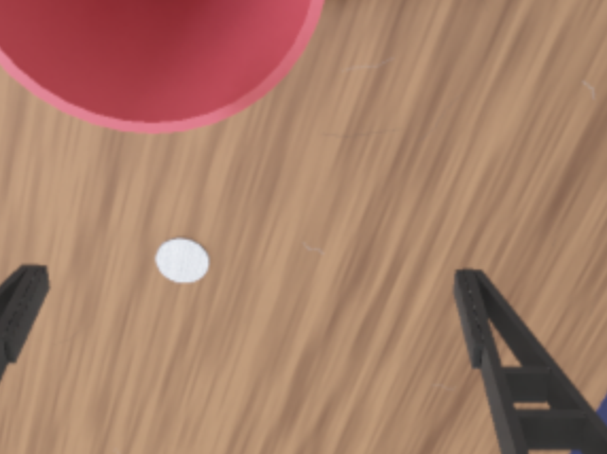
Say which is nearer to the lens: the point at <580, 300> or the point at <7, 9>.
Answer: the point at <7, 9>
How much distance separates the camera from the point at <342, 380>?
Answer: approximately 37.6 cm
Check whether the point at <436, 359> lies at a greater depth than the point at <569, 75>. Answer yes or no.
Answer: yes
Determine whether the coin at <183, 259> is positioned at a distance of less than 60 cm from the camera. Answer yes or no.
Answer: yes
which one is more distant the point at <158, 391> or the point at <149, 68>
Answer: the point at <158, 391>
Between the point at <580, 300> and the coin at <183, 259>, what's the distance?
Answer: approximately 15.6 cm
